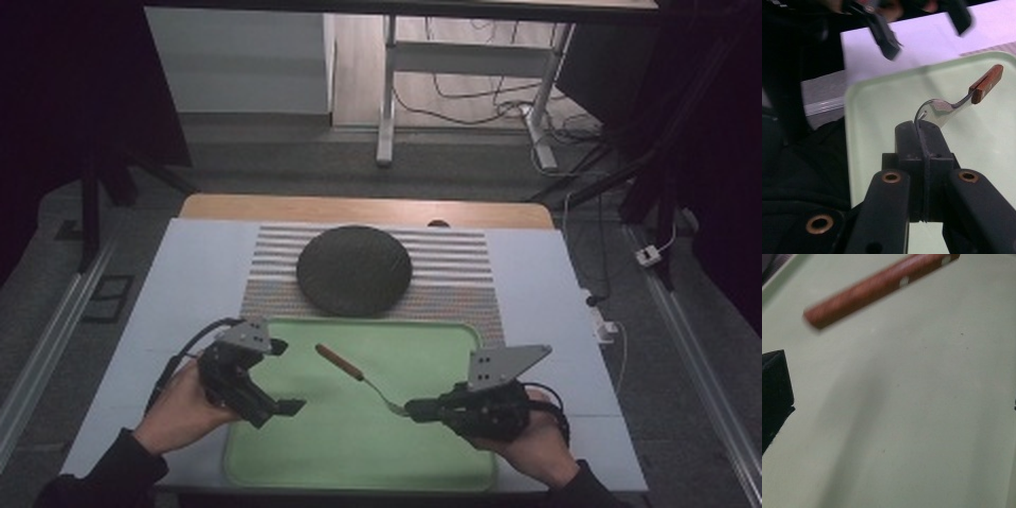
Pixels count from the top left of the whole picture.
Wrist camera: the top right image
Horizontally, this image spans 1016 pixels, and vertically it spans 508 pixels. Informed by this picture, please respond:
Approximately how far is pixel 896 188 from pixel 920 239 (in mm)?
161

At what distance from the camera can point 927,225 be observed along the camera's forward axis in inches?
8.26

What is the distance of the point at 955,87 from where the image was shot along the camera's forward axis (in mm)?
334

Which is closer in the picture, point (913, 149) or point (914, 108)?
point (913, 149)

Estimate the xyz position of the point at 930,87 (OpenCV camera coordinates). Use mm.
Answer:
(62, -59, 343)

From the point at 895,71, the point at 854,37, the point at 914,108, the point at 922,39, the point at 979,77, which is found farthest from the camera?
the point at 854,37

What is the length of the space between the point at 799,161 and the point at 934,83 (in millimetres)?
220

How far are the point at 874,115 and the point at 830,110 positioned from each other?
1.331 m

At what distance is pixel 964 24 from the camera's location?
257 millimetres

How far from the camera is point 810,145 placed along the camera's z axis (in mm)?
405

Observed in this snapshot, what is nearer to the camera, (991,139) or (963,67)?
(991,139)

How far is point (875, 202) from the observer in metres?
0.061

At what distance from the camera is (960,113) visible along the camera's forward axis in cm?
29.8

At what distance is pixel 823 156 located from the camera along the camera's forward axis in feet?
1.202

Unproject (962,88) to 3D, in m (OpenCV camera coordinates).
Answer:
(0.106, -0.055, 0.330)

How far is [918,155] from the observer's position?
84 millimetres

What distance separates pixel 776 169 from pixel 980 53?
1.100ft

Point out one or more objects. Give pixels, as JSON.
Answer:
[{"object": "handle", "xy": [987, 84]}]
